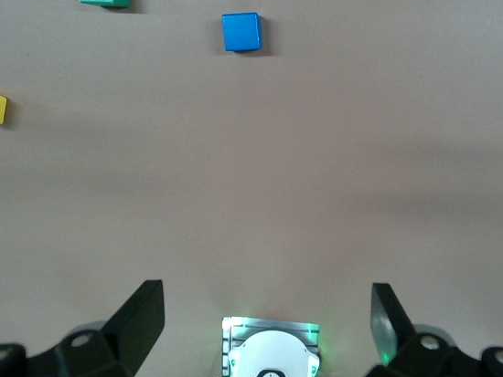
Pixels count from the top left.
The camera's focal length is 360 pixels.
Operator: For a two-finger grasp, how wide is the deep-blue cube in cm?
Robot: 5.2 cm
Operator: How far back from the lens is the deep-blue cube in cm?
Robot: Somewhere near 50.0 cm.
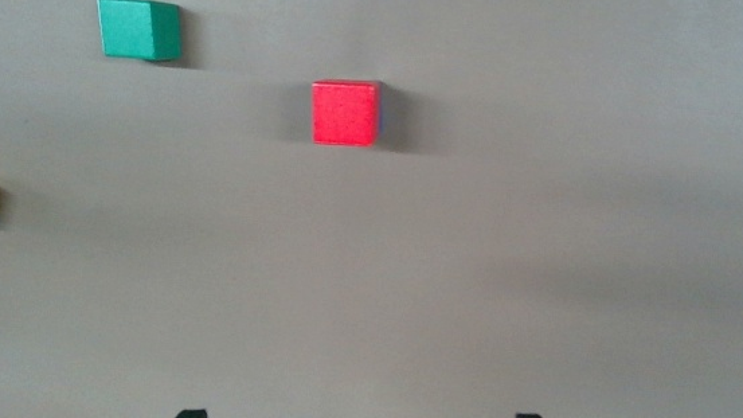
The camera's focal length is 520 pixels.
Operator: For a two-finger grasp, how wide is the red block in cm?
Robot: 5.7 cm
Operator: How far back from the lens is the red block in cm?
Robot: Somewhere near 43.9 cm.
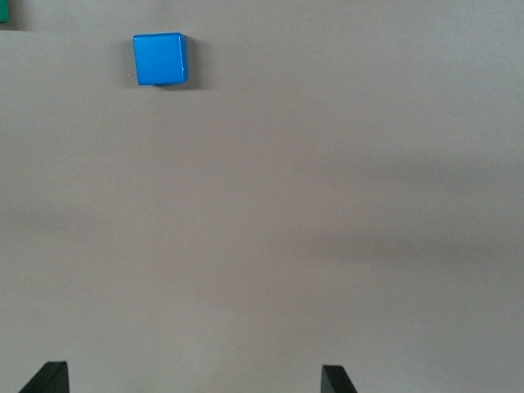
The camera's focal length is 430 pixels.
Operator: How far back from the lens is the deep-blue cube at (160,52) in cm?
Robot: Somewhere near 44.4 cm.
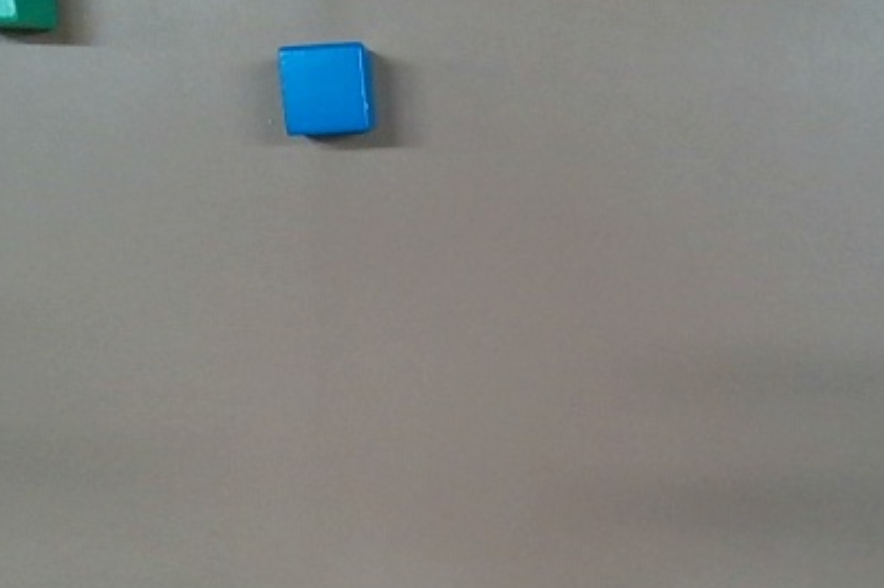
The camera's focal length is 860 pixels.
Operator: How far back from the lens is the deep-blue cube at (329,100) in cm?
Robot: Somewhere near 50.3 cm.
